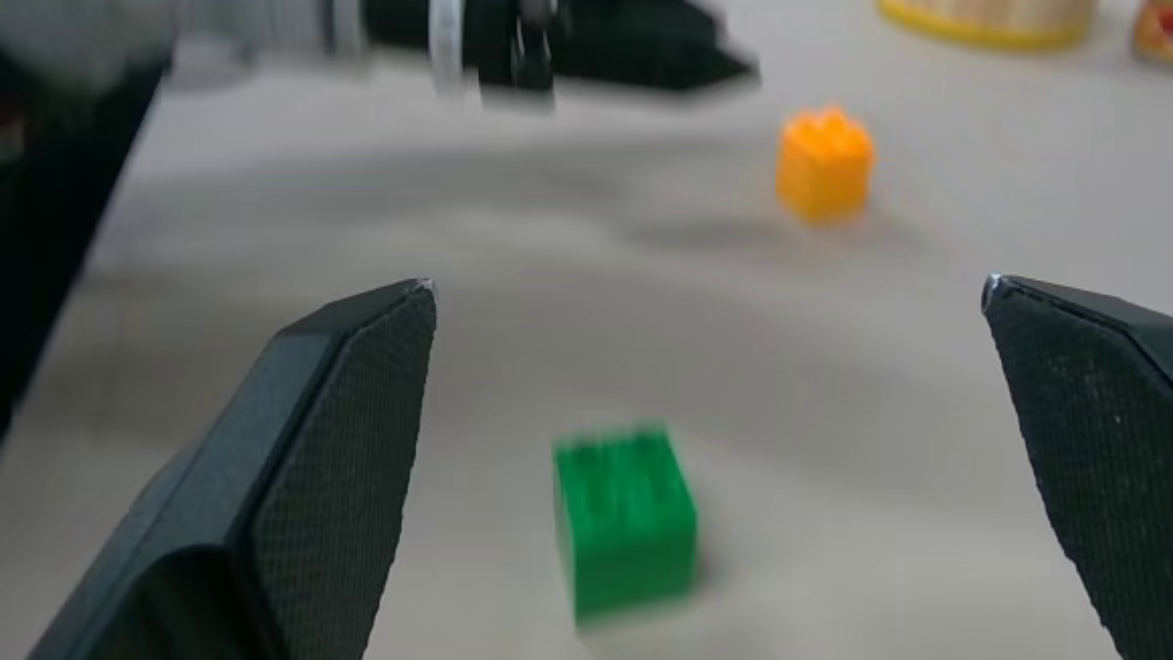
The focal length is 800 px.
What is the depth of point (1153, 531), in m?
0.07
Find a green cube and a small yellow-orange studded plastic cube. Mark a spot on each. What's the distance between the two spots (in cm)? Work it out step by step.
Green cube: at (626, 509), depth: about 20.0 cm
Small yellow-orange studded plastic cube: at (828, 150), depth: about 36.3 cm
Difference in the image plane: about 13.8 cm
Depth difference = 36.3 - 20.0 = 16.3 cm
Distance = sqrt(difference in the image plane^2 + depth difference^2) = sqrt(13.8^2 + 16.3^2) = 21.4 cm
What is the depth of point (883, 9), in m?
0.63
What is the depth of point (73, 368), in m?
0.27
